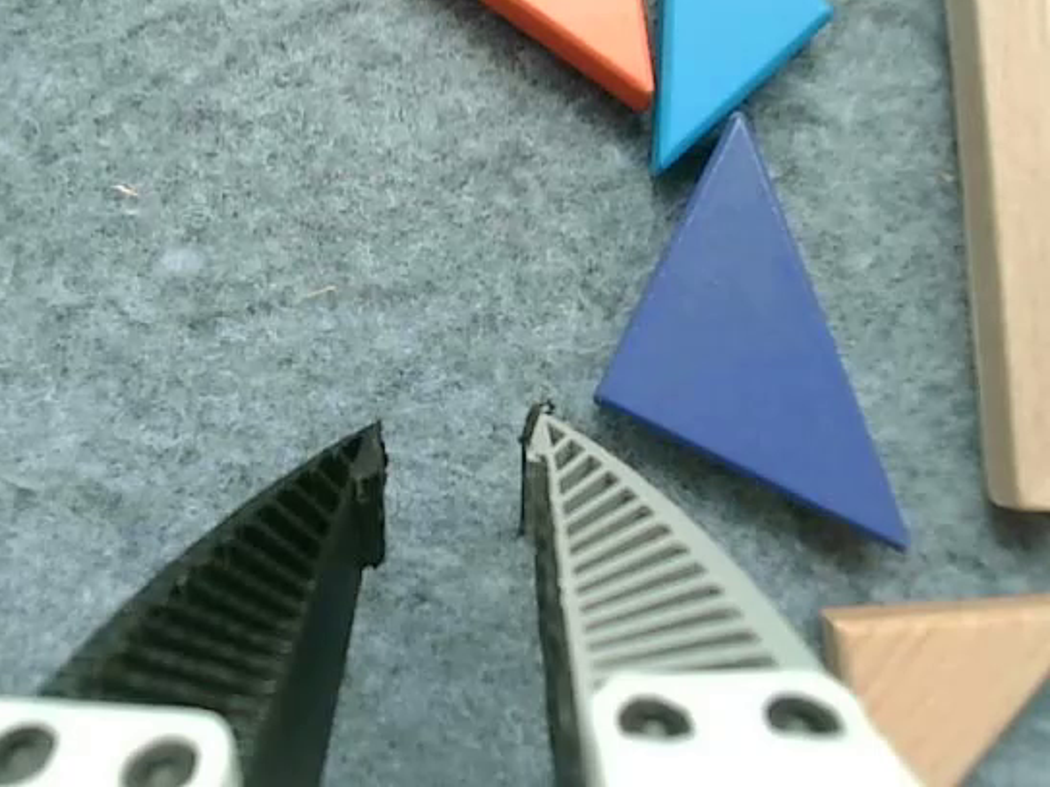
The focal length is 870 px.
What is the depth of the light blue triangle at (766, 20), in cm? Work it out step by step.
Physical size ≈ 2.3 cm
Edge pixels: (662, 16), (824, 23)
Apparent size = √((824 − 662)² + (23 − 16)²) = 162 px
Distance from the camera = focal length × physical size ÷ apparent size = 870 × 2.3 ÷ 162 = 12.4 cm
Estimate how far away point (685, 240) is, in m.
0.127
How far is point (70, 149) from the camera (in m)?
0.151
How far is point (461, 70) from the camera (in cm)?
14.4
